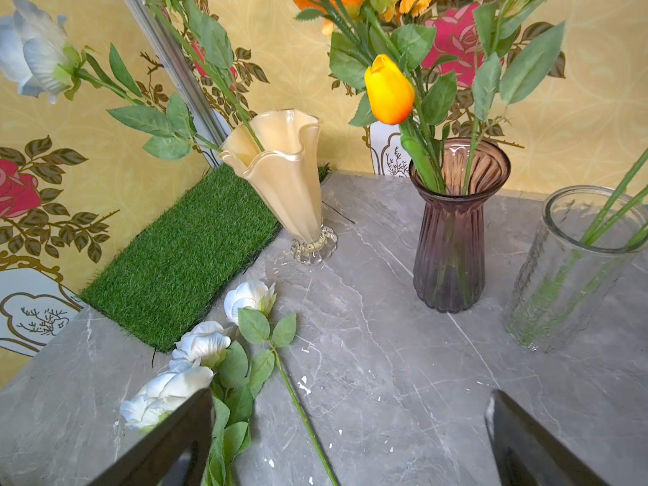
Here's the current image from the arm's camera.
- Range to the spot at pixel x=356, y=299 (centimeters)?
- Depth: 46.0 cm.
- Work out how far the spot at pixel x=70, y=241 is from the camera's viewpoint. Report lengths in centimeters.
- The depth is 62.0 cm.
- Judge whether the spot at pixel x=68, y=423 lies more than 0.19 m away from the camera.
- yes
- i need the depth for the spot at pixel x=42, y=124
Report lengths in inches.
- Roughly 21.9 in from the viewpoint.
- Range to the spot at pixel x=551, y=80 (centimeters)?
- Close to 39.3 cm.
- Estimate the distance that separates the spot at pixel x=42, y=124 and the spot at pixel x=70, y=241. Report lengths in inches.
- That's roughly 8.2 in.
